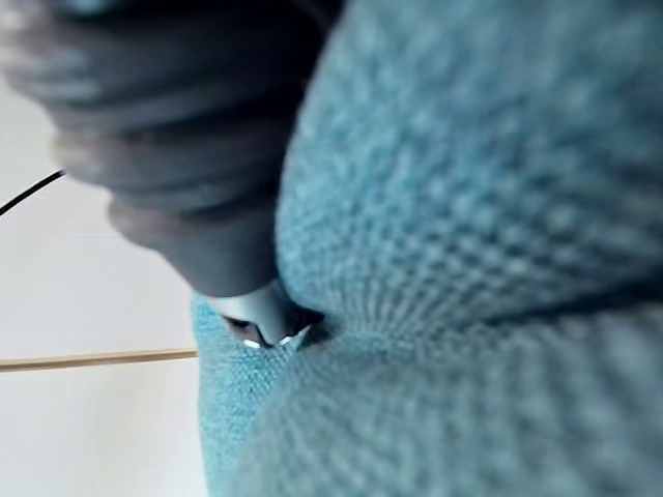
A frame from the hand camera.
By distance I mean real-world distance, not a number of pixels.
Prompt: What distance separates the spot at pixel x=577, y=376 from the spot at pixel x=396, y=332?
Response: The actual distance between the spot at pixel x=577, y=376 and the spot at pixel x=396, y=332 is close to 0.032 m.

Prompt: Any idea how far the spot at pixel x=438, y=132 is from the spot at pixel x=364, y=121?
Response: From the spot at pixel x=438, y=132 to the spot at pixel x=364, y=121 it is 0.020 m.

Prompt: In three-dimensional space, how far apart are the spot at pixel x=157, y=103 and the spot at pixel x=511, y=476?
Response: The distance from the spot at pixel x=157, y=103 to the spot at pixel x=511, y=476 is 0.091 m.

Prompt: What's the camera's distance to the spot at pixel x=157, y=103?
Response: From the viewpoint of this photo, the spot at pixel x=157, y=103 is 0.067 m away.

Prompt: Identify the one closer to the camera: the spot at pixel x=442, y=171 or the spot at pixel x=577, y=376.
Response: Weighing the spot at pixel x=442, y=171 against the spot at pixel x=577, y=376 for camera distance, the nearer is the spot at pixel x=577, y=376.

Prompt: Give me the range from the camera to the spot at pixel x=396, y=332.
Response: Along the camera's viewing axis, the spot at pixel x=396, y=332 is 0.067 m out.

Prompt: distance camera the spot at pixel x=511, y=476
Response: In this image, the depth of the spot at pixel x=511, y=476 is roughly 0.042 m.

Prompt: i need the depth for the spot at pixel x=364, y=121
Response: Relative to the camera, the spot at pixel x=364, y=121 sits at a depth of 0.052 m.

